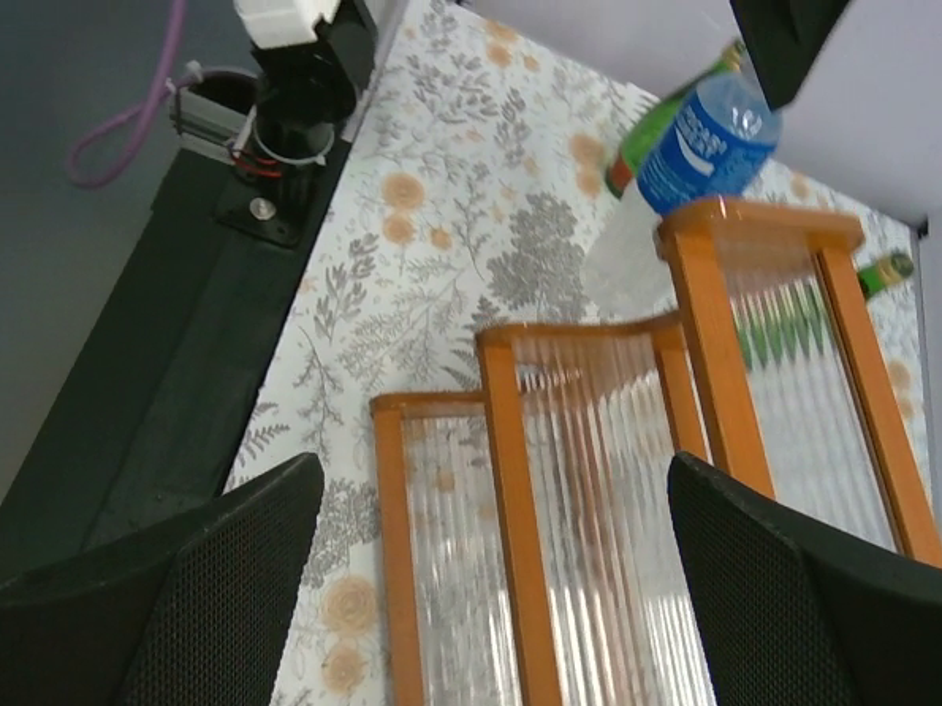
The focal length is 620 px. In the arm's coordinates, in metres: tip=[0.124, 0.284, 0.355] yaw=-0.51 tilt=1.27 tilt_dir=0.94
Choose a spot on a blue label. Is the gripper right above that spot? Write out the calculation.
Blue label: pixel (697, 159)
Going straight down, the gripper lands at: (330, 575)
Gap right in the image: about 0.162 m
Gap up in the image: about 0.223 m
Image right, in the arm's axes = (cos(yaw), sin(yaw)) = (cos(-0.51), sin(-0.51)) = (0.873, -0.488)
Image up, in the arm's axes = (-sin(yaw), cos(yaw)) = (0.488, 0.873)
Move = gap right * image right + gap up * image up = 0.162 * (0.873, -0.488) + 0.223 * (0.488, 0.873) = (0.250, 0.116) m
Target = tip + move = (0.124, 0.284) + (0.250, 0.116) = (0.374, 0.400) m
Length of the move = sqrt(0.250^2 + 0.116^2) = 0.276 m
Lined up (within 0.02 m)? 0.276 >= 0.02, so no
